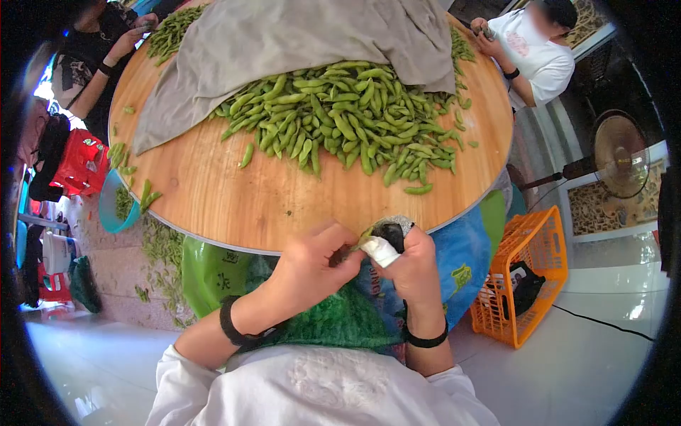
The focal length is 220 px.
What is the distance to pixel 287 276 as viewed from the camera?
0.652 ft

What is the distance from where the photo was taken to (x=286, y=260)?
0.677 feet

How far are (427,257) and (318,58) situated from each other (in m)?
0.281

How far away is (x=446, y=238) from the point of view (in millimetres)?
387

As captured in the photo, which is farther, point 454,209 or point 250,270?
point 250,270

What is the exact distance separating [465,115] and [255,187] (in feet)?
1.395

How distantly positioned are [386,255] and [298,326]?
169 mm

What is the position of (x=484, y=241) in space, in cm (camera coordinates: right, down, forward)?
(30.8, 4.2, 39.9)

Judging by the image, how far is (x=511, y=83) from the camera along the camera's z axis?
1.569ft

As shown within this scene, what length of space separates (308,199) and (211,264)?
0.207 m

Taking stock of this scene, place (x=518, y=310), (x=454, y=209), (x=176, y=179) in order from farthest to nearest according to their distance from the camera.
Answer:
(x=518, y=310) → (x=454, y=209) → (x=176, y=179)

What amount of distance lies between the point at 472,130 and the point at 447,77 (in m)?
0.123

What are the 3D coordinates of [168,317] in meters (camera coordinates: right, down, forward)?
(-0.948, 0.517, 0.810)

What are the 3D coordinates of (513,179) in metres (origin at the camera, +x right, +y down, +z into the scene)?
(1.145, -0.288, 1.105)

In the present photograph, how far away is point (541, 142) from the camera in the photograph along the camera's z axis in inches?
41.54

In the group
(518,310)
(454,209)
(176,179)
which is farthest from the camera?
(518,310)

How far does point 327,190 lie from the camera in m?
0.295

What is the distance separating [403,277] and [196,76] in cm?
46.3

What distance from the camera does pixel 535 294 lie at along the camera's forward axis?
19.72 inches

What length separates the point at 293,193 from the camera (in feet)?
0.937

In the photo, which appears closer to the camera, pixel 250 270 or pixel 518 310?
pixel 250 270

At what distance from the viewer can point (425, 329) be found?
25.7 centimetres

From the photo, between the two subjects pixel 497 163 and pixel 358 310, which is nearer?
pixel 358 310
